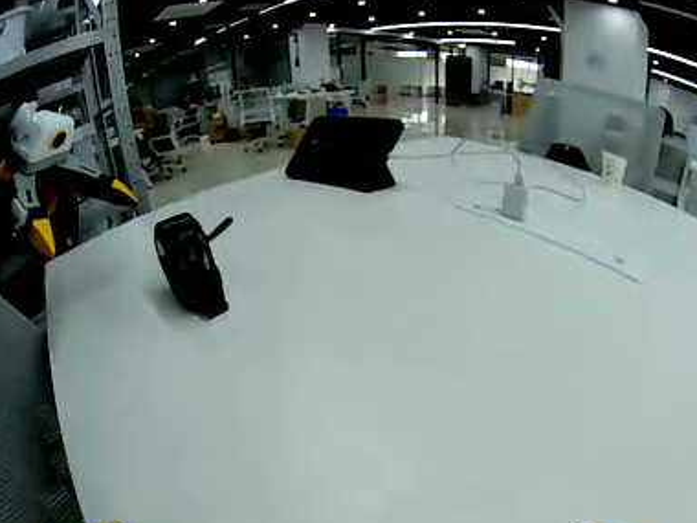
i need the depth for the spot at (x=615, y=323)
around 309 millimetres
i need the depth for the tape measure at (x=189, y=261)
around 348 millimetres
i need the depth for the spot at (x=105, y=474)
around 196 millimetres
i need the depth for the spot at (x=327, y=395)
around 256 millimetres
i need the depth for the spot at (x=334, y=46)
around 5498 millimetres
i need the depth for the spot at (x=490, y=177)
around 702 millimetres
